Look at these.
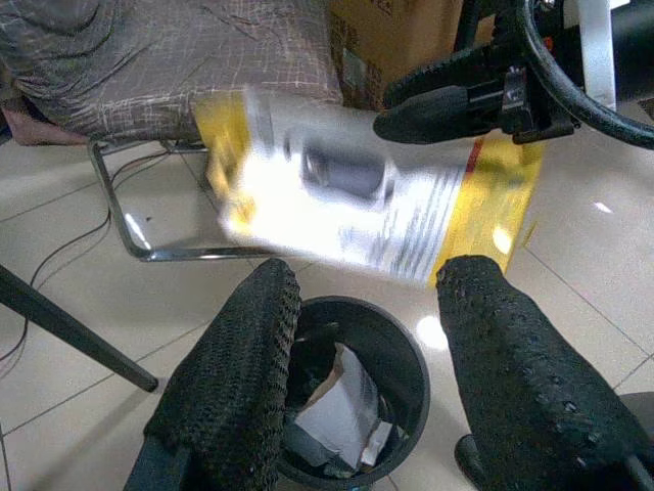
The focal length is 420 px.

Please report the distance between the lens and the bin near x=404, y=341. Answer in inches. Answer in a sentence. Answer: The camera is 23.3in from the bin near x=404, y=341.
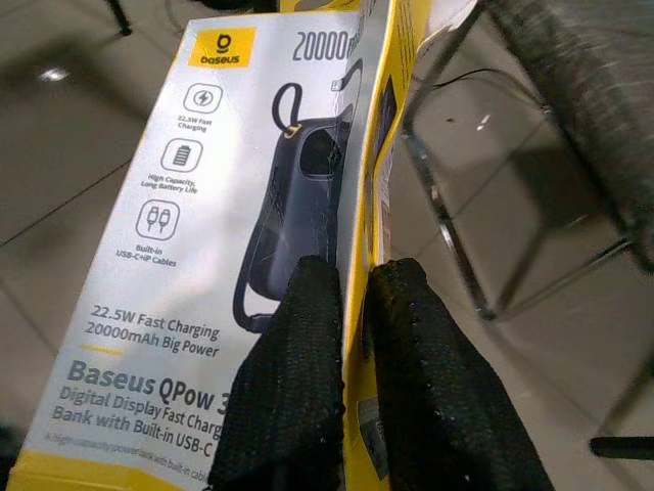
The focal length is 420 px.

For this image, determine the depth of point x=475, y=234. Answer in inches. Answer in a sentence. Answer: It's 32.0in away.
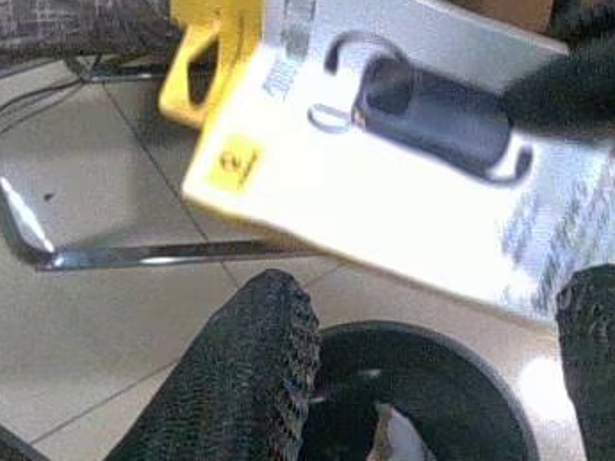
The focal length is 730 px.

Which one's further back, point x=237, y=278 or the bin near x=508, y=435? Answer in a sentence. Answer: It would be point x=237, y=278.
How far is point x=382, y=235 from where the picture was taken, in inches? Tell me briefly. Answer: About 8.7in.
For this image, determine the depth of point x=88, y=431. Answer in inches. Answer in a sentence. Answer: It's roughly 33.6in from the lens.
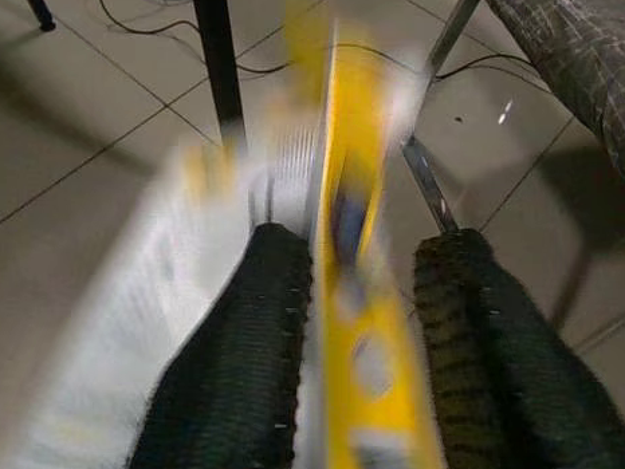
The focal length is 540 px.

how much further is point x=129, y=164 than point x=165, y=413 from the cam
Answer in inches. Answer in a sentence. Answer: That's about 32.7in.
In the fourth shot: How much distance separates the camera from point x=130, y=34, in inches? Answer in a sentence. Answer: It's about 40.4in away.
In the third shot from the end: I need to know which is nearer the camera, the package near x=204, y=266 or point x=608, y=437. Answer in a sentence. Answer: That would be the package near x=204, y=266.
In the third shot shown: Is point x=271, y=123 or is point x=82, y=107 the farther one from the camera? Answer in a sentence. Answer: Point x=82, y=107 is further away.
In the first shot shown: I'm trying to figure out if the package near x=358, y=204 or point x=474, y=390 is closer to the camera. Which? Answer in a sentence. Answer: I'd say point x=474, y=390.
